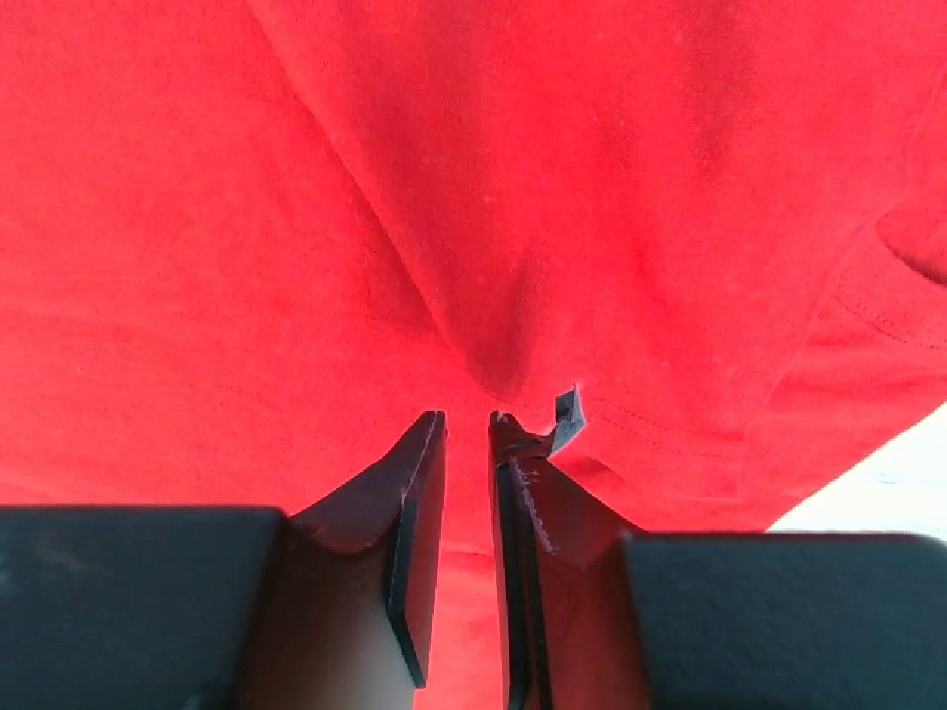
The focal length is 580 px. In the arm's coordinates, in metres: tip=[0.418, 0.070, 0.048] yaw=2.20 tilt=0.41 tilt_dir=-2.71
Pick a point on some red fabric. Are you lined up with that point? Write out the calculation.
Red fabric: pixel (301, 225)
Where the gripper would land: (458, 368)
Error right in the picture: about -0.041 m
Error up in the picture: about 0.044 m
Picture right, in the arm's axes = (cos(yaw), sin(yaw)) = (cos(2.20), sin(2.20)) = (-0.589, 0.808)
Picture up, in the arm's axes = (-sin(yaw), cos(yaw)) = (-0.808, -0.589)
Move = error right * picture right + error up * picture up = -0.041 * (-0.589, 0.808) + 0.044 * (-0.808, -0.589) = (-0.011, -0.059) m
New position = tip + move = (0.418, 0.070) + (-0.011, -0.059) = (0.407, 0.011) m
Length of the move = sqrt((-0.011)^2 + (-0.059)^2) = 0.060 m
Lined up (within 0.02 m)? 0.060 >= 0.02, so no
